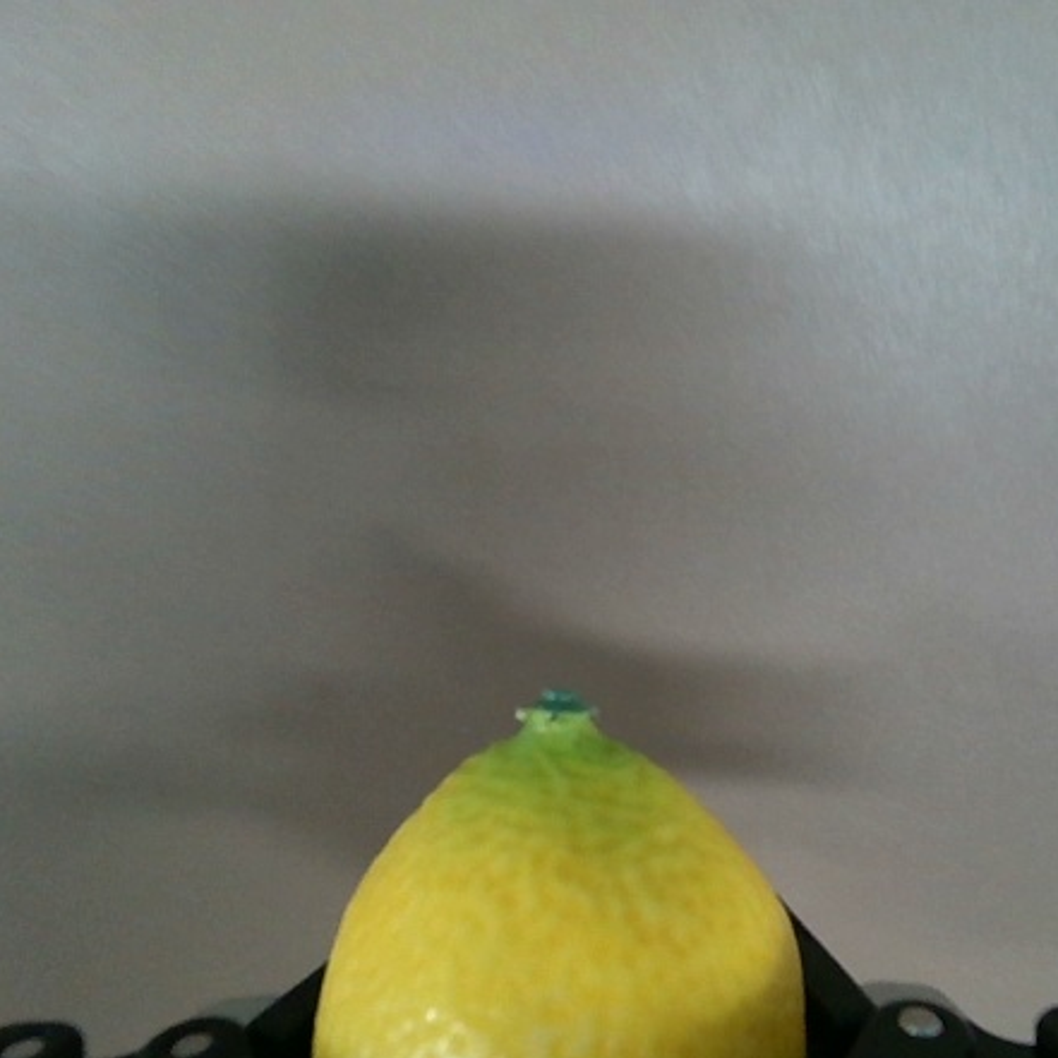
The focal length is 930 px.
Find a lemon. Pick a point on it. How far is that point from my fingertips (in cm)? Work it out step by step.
Where the fingertips would meet: at (592, 917), depth ~ 16.4 cm
Lemon: at (564, 970), depth ~ 8.6 cm
Ahead = object depth - fingertip depth = 8.6 - 16.4 = -7.8 cm
Right of the fingertips ~ 0.3 cm
Down from the fingertips ~ -2.3 cm
Distance = sqrt(ahead**2 + right**2 + down**2) = sqrt((-7.8)**2 + 0.3**2 + (-2.3)**2) = 8.1 cm
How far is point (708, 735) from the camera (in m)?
0.21
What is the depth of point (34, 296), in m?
0.19
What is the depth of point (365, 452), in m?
0.20
